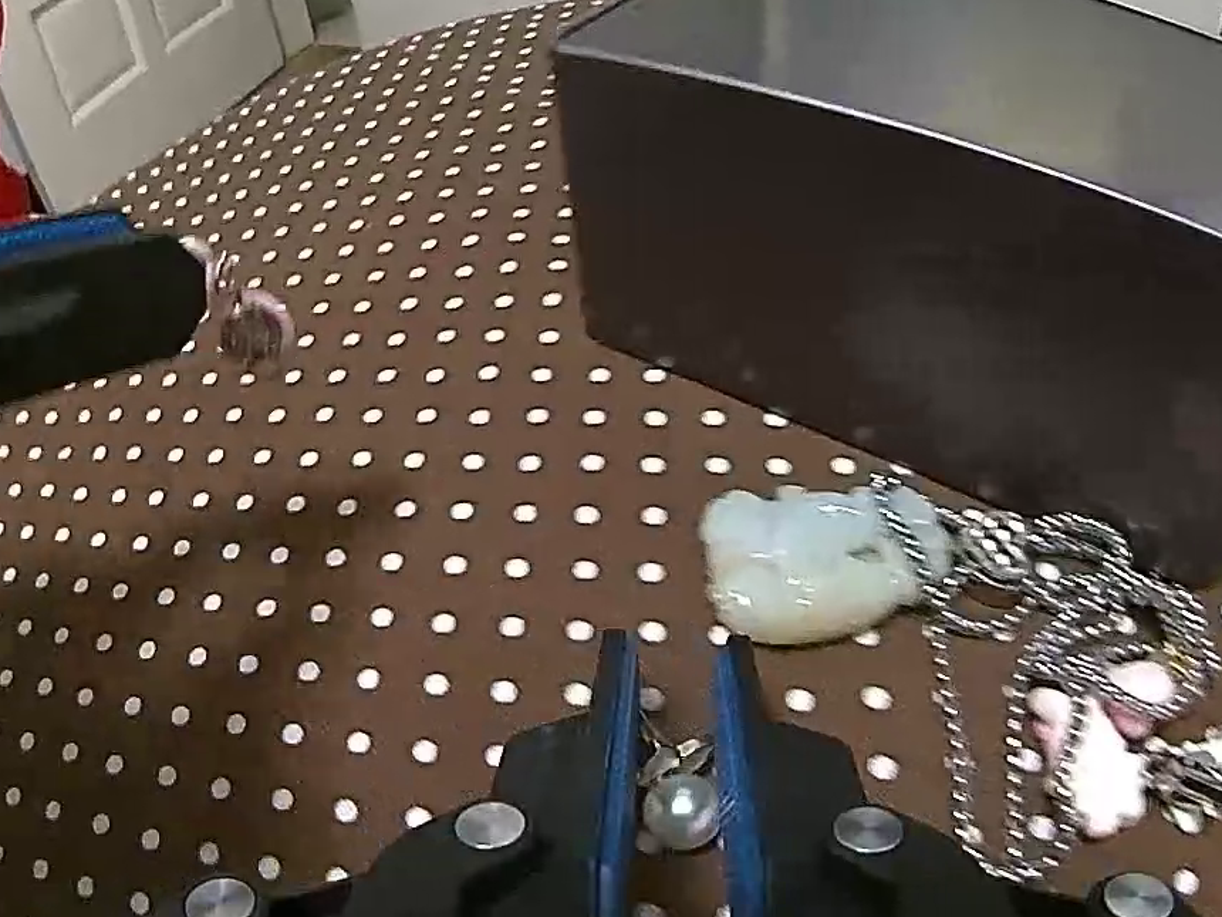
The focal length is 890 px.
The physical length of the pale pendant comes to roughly 42 millimeters.
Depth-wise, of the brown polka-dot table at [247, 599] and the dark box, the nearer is the dark box.
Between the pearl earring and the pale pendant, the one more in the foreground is the pearl earring.
